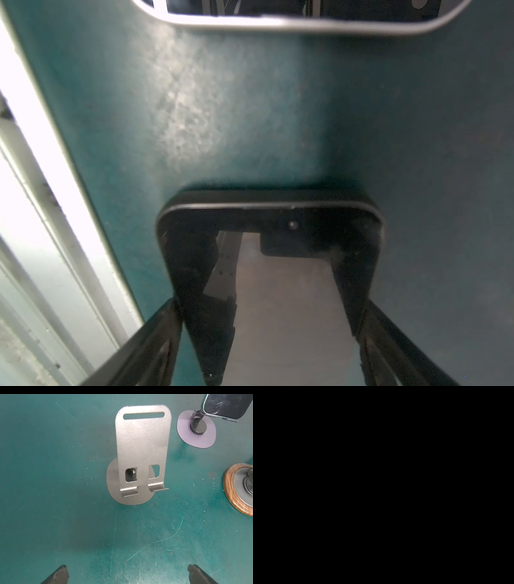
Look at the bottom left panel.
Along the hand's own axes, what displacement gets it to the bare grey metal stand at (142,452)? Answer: Right by 1.7 cm / up by 7.2 cm / forward by 8.4 cm
